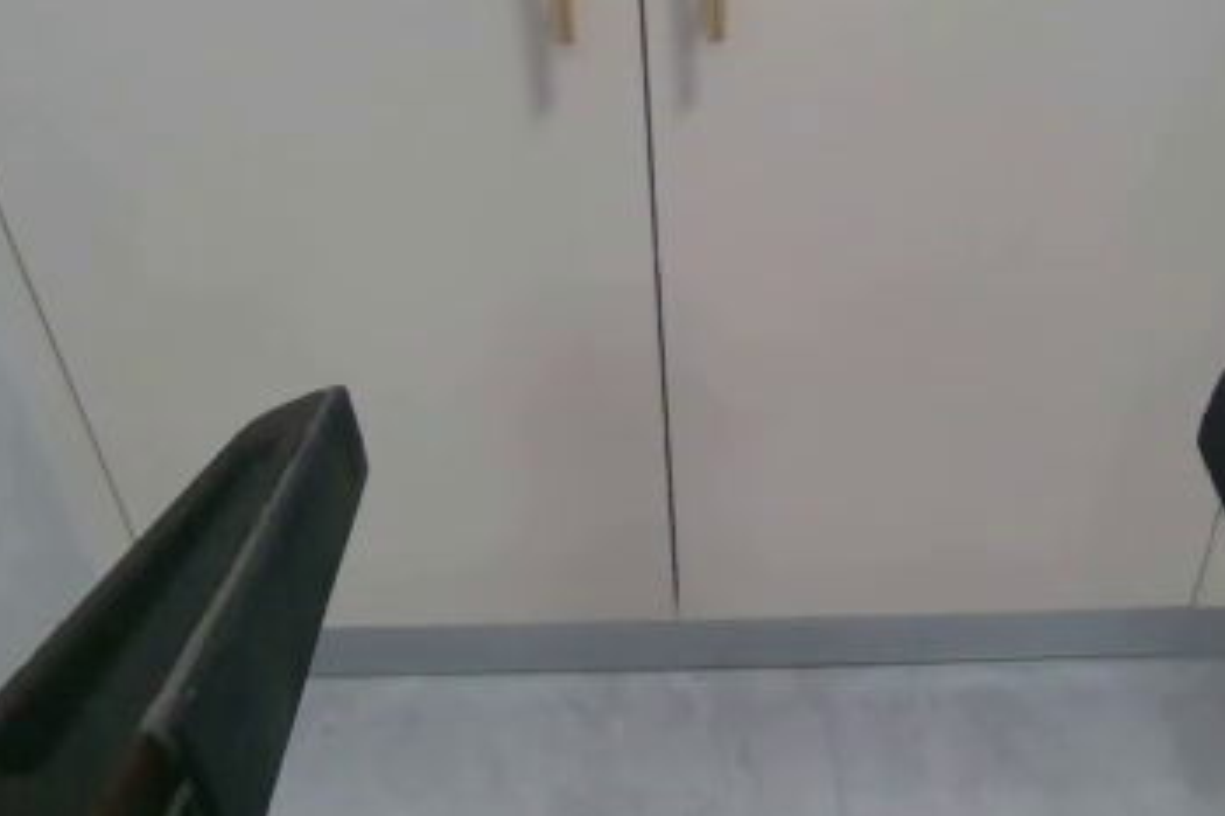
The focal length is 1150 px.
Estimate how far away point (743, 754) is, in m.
0.955
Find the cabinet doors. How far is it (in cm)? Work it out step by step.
Pixel: (635, 176)
Opposite edges: (11, 236), (647, 198)
Size in the image = √((647 - 11)² + (236 - 198)²) = 637 px
Physical size ≈ 39.9 cm
Depth = focal length · physical size / size in the image = 1150 · 39.9 / 637 = 72.0 cm
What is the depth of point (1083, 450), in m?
0.819
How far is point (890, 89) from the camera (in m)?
0.661
